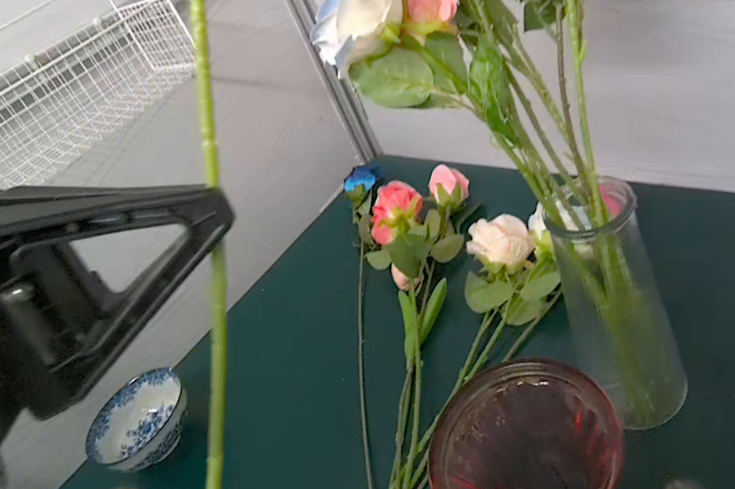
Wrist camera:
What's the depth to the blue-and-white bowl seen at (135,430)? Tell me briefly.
Roughly 703 millimetres from the viewpoint.
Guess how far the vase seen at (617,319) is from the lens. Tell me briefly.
471 millimetres, roughly.
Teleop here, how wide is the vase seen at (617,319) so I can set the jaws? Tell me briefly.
Around 72 millimetres, I'd say.
